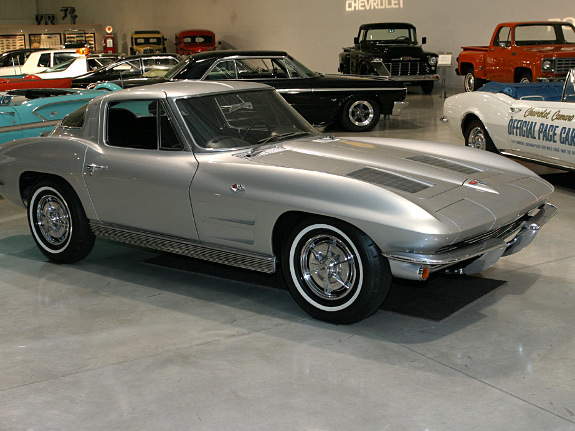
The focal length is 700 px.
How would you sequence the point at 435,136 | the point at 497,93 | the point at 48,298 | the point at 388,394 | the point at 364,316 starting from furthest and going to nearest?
the point at 435,136 > the point at 497,93 > the point at 48,298 > the point at 364,316 > the point at 388,394

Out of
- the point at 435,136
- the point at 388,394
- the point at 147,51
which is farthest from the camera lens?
the point at 147,51

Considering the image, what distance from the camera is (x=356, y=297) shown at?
3.83m

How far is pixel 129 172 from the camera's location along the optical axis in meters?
4.66

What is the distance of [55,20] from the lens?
122 ft

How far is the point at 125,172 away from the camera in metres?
4.68

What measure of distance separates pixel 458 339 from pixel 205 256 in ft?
5.30

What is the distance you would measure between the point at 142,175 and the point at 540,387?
2725 millimetres

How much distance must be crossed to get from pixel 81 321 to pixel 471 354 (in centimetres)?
223

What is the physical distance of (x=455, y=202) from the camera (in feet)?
12.5

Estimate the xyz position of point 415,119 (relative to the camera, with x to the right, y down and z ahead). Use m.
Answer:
(2.47, -1.85, 13.51)

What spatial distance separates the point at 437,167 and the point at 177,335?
1894 millimetres

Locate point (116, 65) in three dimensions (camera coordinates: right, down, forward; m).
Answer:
(-3.72, -3.25, 15.05)

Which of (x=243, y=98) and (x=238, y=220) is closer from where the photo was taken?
(x=238, y=220)

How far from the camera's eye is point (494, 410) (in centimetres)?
301

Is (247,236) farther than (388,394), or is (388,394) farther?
(247,236)

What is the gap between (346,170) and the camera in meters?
4.05

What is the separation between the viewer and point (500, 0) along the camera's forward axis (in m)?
18.3

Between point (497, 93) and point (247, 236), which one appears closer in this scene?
point (247, 236)

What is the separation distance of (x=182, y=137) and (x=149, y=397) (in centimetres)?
193

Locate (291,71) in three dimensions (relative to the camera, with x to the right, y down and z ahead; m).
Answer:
(0.07, -2.37, 11.42)

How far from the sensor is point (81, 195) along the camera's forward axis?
195 inches

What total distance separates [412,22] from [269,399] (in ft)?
63.2
